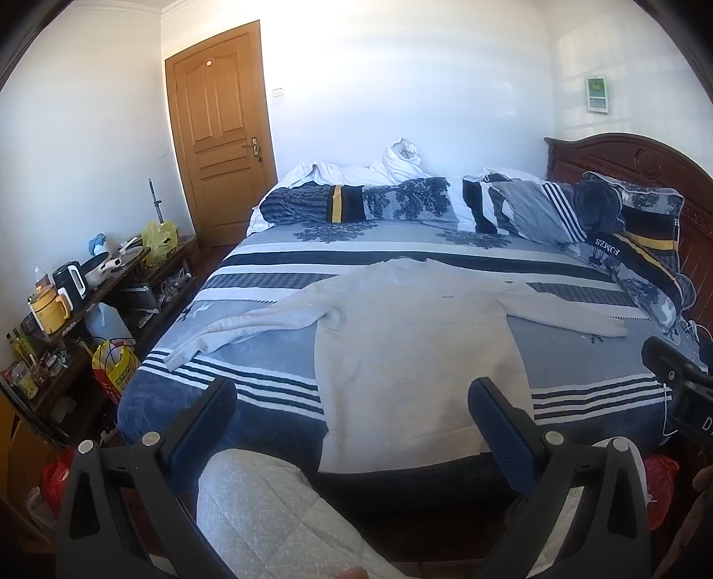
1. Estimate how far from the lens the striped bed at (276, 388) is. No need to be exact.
50 cm
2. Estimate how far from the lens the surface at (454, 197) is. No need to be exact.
109 cm
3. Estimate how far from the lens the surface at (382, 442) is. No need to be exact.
40 cm
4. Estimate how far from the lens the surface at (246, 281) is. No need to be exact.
88 cm
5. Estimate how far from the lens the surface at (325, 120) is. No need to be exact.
178 cm
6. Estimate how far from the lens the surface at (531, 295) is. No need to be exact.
67 cm
